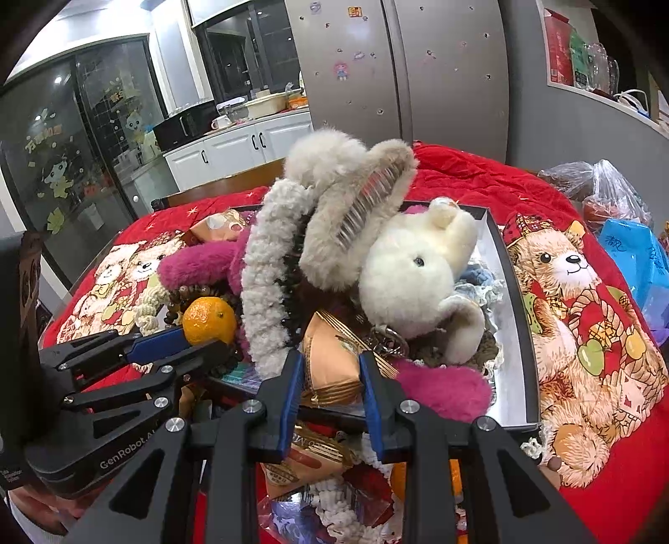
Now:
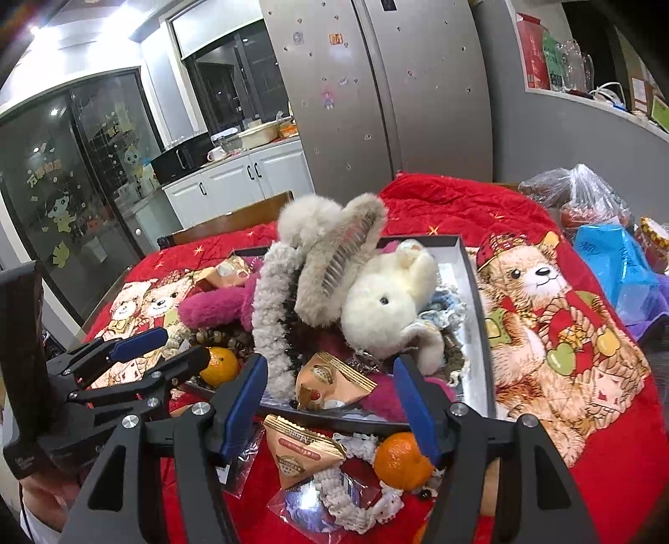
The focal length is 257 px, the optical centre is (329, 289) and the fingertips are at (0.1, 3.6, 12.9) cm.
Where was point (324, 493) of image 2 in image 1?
[322, 507]
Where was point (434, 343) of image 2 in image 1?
[475, 323]
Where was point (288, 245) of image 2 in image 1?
[297, 183]
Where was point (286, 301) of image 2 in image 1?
[288, 255]
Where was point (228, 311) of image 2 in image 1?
[215, 269]
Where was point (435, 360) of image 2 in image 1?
[472, 345]
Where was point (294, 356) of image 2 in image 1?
[292, 329]
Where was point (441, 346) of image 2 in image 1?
[481, 328]
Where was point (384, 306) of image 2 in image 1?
[419, 269]
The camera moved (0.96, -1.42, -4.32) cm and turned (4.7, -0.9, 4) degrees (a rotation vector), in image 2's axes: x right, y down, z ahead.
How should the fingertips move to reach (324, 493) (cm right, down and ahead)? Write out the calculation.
Same point in image 1: (322, 507)
Lens distortion: large, but it mostly cancels out here
Without the rotation = (322, 507) rotated by (-4.7, 0.9, -4) degrees = (343, 546)
Shift in y = 546 - 493 = 53 px
Pixels from centre = 546 - 289 = 257 px
Depth = (focal length × move down - pixels from centre × move ahead) / shift = (257 × (-1.42) - 257 × (-4.32)) / 53 = (-364.94 - (-1110.24)) / 53 = 745.3 / 53 = 14.1 cm
Right of the camera ≈ -0.3 cm
Down from the camera ≈ 14.6 cm
Offset = (right, down, depth) - fingertips = (-0.3, 14.6, 14.1) - (0.1, 3.6, 12.9) = (-0.4, 11.0, 1.2) cm
Between the fingers? no
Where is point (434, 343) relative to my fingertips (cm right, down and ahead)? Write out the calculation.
Same point in image 1: (475, 323)
Lens distortion: too large to triangulate
Depth ≈ 15.9 cm
Right of the camera ≈ 7.0 cm
Down from the camera ≈ 3.6 cm
Offset = (right, down, depth) - fingertips = (7.0, 3.6, 15.9) - (0.1, 3.6, 12.9) = (6.9, 0.0, 3.0) cm
Between the fingers? no
